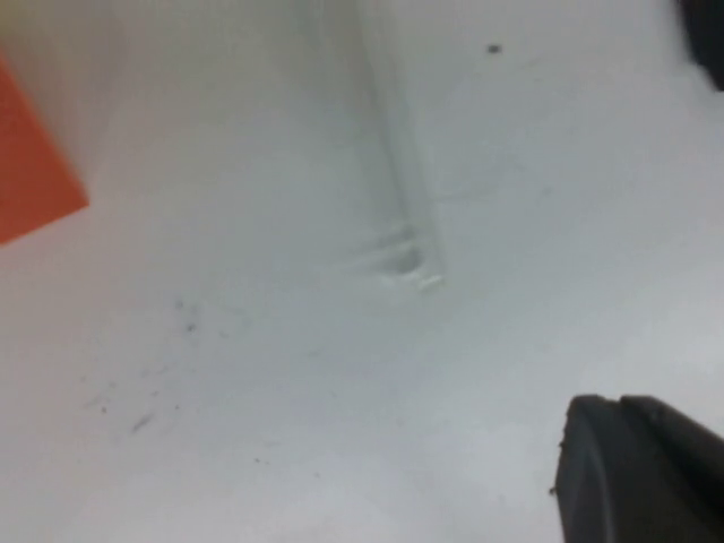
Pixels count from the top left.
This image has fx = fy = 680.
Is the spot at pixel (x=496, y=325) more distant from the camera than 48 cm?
No.

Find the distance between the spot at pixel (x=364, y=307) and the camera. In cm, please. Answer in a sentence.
The distance from the camera to the spot at pixel (x=364, y=307) is 19.1 cm.

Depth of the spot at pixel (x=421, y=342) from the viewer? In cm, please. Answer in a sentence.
The z-distance from the camera to the spot at pixel (x=421, y=342) is 19.9 cm.

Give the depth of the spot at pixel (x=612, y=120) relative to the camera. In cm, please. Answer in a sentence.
The range from the camera to the spot at pixel (x=612, y=120) is 20.2 cm.

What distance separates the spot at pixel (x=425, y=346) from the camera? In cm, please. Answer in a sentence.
The depth of the spot at pixel (x=425, y=346) is 19.9 cm.

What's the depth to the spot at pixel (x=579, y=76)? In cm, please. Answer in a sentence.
Relative to the camera, the spot at pixel (x=579, y=76) sits at a depth of 19.7 cm.

